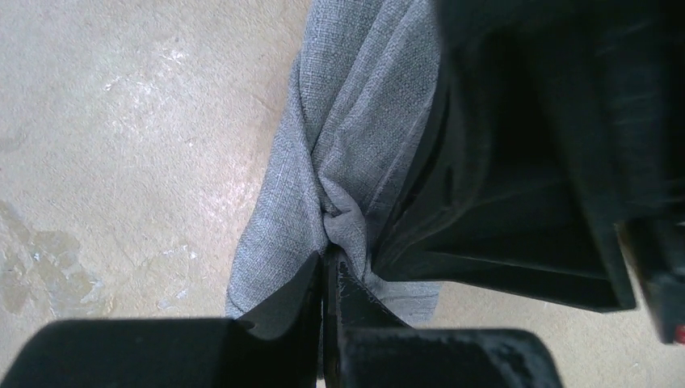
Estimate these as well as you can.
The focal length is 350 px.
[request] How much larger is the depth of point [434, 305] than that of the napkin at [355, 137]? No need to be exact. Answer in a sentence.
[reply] Point [434, 305] sits deeper in the scene than the napkin at [355, 137], by 4 centimeters.
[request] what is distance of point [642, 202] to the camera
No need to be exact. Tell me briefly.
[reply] The camera depth at point [642, 202] is 5 centimeters.
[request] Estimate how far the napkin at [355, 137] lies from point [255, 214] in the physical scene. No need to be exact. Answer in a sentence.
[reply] Taking depth into account, point [255, 214] and the napkin at [355, 137] are 5 centimeters apart.
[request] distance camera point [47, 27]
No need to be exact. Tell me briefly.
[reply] The range from the camera to point [47, 27] is 13 centimeters.
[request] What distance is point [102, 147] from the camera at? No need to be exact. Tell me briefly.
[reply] Point [102, 147] has a depth from the camera of 14 centimeters.
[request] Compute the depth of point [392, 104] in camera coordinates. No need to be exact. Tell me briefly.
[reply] The photo places point [392, 104] at a depth of 13 centimeters.
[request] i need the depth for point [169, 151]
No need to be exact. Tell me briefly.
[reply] The camera sees point [169, 151] at a depth of 14 centimeters.
